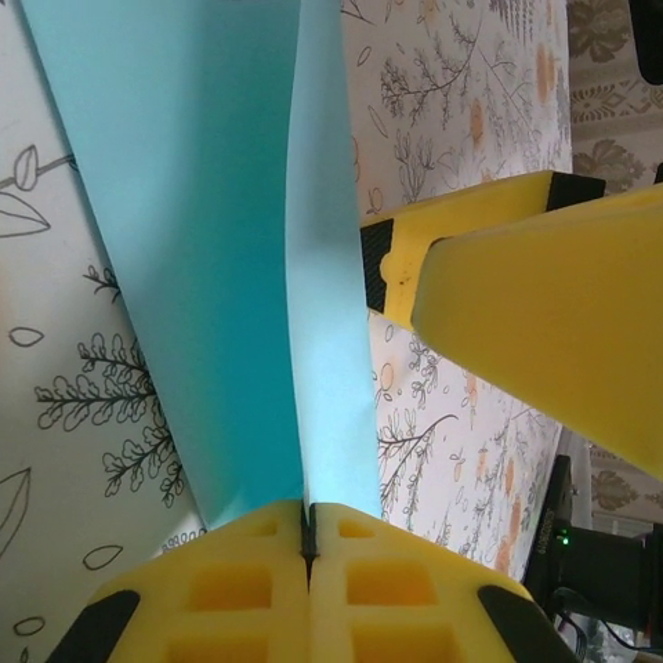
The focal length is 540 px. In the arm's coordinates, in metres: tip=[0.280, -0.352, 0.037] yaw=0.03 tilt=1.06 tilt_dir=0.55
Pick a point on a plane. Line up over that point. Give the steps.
Plane: pixel (203, 264)
Going straight down, the gripper lands at: (231, 512)
Gap right in the picture ≈ -0.012 m
Gap up in the picture ≈ 0.046 m
Picture right, in the arm's axes = (cos(yaw), sin(yaw)) = (cos(0.03), sin(0.03)) = (1.000, 0.030)
Picture up, in the arm's axes = (-sin(yaw), cos(yaw)) = (-0.030, 1.000)
Move = gap right × picture right + gap up × picture up = -0.012 × (1.000, 0.030) + 0.046 × (-0.030, 1.000) = (-0.013, 0.046) m
Goal = tip + move = (0.280, -0.352) + (-0.013, 0.046) = (0.267, -0.306) m
Distance to move = √((-0.013)² + 0.046²) = 0.048 m
Lined up already (within 0.02 m)? 0.048 ≥ 0.02, so no
